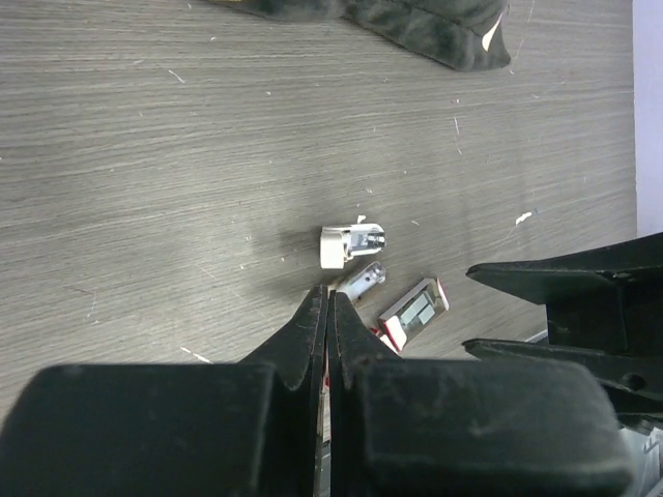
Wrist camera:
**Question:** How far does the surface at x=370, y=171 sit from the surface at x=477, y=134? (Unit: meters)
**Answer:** 0.15

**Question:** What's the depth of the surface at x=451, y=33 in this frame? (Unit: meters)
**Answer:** 0.36

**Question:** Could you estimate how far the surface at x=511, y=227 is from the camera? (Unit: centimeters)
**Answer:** 48

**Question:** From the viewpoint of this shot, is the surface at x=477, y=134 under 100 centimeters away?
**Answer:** Yep.

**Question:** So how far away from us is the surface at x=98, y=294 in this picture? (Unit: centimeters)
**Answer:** 27

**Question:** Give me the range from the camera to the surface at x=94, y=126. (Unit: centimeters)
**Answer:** 26

